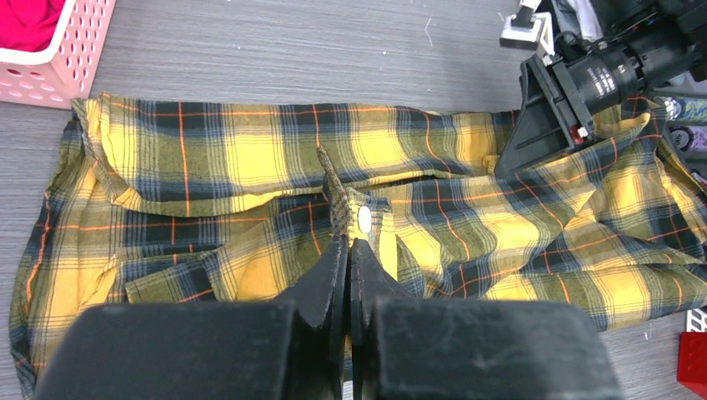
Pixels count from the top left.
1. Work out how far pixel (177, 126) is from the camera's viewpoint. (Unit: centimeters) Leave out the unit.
33.6
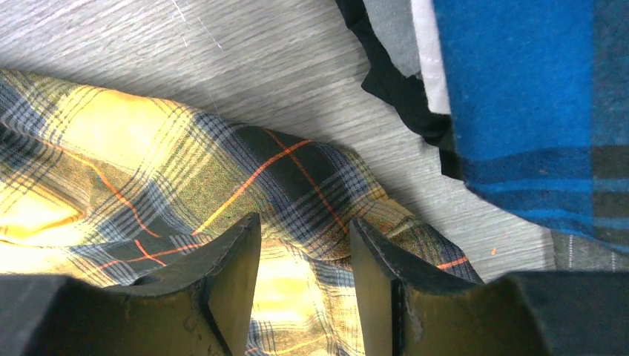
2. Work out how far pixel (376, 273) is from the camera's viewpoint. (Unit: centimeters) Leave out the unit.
8.7
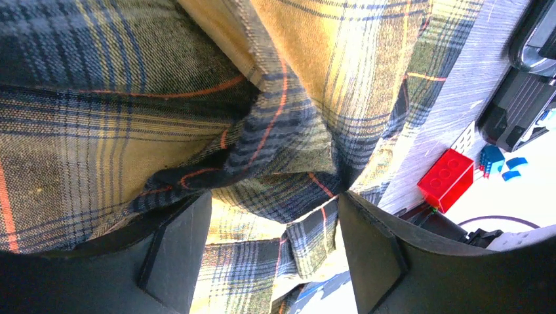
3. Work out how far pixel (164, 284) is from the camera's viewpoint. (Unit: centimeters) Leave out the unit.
9.0
